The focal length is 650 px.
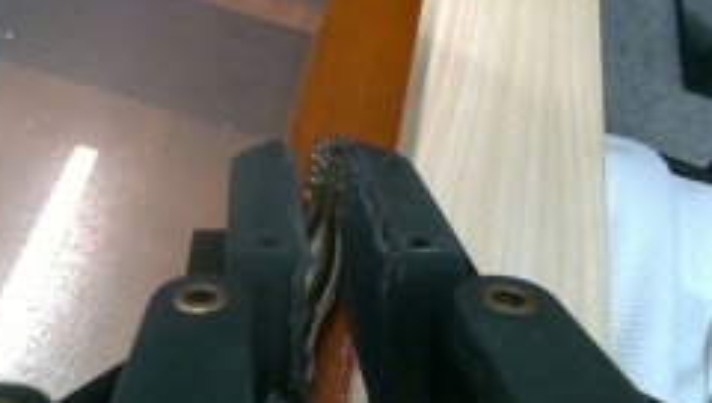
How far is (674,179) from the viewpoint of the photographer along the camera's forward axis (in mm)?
330

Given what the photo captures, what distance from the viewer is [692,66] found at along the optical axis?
1404 mm

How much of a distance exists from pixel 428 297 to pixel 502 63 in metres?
0.18

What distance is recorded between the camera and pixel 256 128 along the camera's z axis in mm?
140

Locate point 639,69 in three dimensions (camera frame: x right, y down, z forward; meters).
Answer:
(0.561, -0.269, 1.382)

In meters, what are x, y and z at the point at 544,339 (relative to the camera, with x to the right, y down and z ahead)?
(0.018, 0.014, 0.069)

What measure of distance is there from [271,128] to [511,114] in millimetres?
117

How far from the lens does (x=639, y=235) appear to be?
0.29m

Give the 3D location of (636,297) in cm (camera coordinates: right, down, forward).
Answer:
(10.8, 3.7, 27.7)

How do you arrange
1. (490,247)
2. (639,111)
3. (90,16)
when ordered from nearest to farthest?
1. (90,16)
2. (490,247)
3. (639,111)

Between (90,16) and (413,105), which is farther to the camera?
(413,105)

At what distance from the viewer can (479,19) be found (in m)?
0.25

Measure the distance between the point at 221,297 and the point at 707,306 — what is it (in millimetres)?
277

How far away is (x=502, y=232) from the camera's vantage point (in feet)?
0.68

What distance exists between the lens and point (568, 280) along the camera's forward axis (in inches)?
8.11

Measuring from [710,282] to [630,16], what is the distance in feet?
4.30

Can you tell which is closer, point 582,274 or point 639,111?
point 582,274

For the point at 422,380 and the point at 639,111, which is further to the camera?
the point at 639,111

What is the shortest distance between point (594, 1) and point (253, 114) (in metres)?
0.19

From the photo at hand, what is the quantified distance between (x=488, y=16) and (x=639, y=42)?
1.31 meters

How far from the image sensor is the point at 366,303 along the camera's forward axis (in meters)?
0.09

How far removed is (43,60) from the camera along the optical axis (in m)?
0.14

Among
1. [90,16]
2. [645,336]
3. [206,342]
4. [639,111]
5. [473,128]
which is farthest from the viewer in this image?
[639,111]
